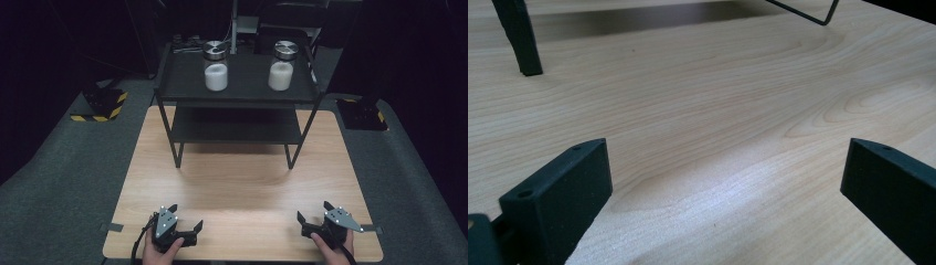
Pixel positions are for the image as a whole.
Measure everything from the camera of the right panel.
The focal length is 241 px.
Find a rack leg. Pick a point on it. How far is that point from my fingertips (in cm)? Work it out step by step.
Where the fingertips would meet: pixel (722, 148), depth ~ 11.4 cm
Rack leg: pixel (524, 37), depth ~ 26.1 cm
Forward = object depth - fingertip depth = 26.1 - 11.4 = 14.7 cm
Right of the fingertips ~ -20.4 cm
Down from the fingertips ~ -11.1 cm
Distance = sqrt(forward**2 + right**2 + down**2) = sqrt(14.7**2 + (-20.4)**2 + (-11.1)**2) = 27.5 cm
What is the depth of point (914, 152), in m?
0.26
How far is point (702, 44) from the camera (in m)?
0.41
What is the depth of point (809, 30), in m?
0.52
